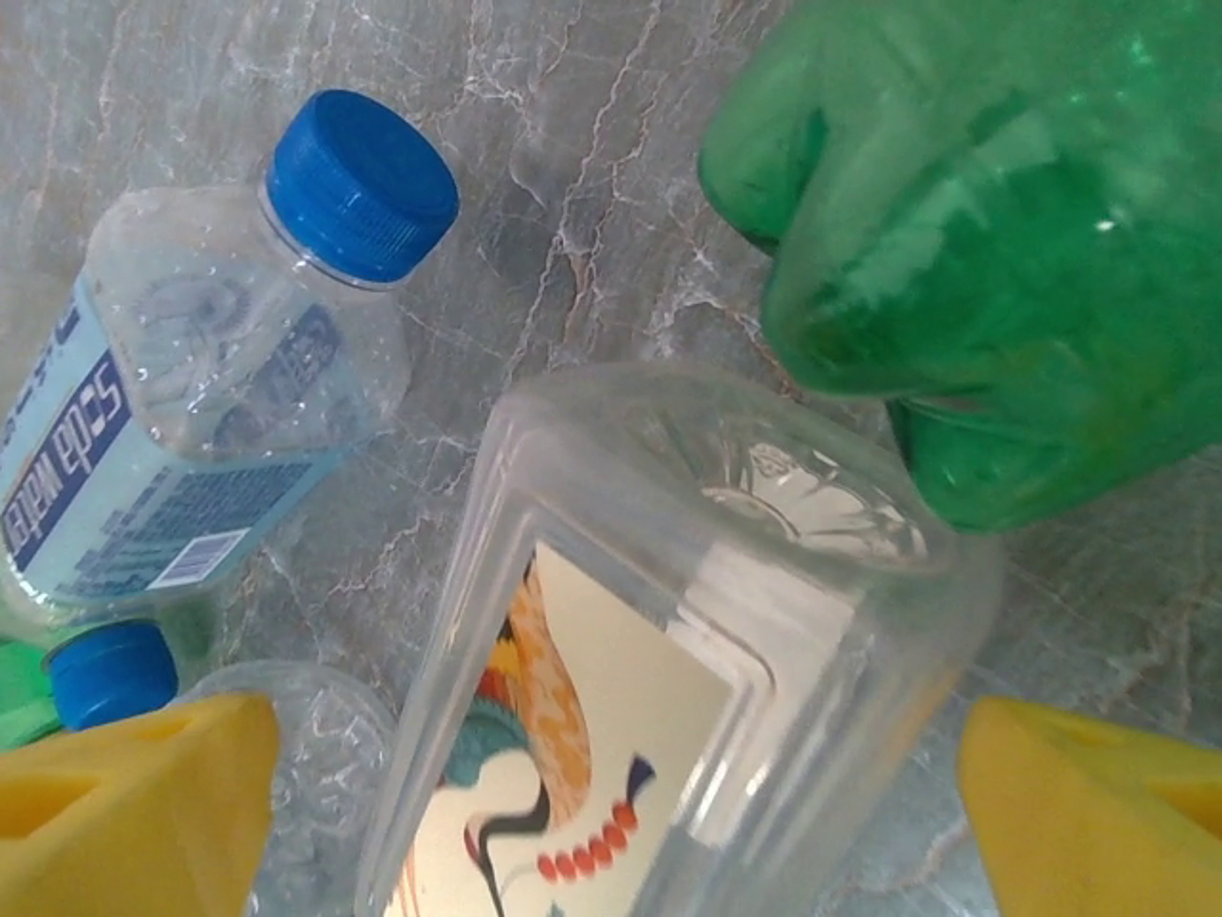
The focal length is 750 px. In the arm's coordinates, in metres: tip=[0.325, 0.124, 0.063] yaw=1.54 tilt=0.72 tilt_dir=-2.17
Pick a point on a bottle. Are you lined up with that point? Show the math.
Bottle: at (978, 186)
Where the gripper would land if lowered vertically: (621, 733)
Gap right in the image ~ 0.041 m
Gap up in the image ~ 0.058 m
Image right, in the arm's axes = (cos(yaw), sin(yaw)) = (cos(1.54), sin(1.54)) = (0.031, 1.000)
Image up, in the arm's axes = (-sin(yaw), cos(yaw)) = (-1.000, 0.031)
Move = gap right * image right + gap up * image up = 0.041 * (0.031, 1.000) + 0.058 * (-1.000, 0.031) = (-0.057, 0.043) m
Target = tip + move = (0.325, 0.124) + (-0.057, 0.043) = (0.268, 0.167) m
Distance to move = sqrt((-0.057)**2 + 0.043**2) = 0.071 m
Lined up (within 0.02 m)? 0.071 >= 0.02, so no
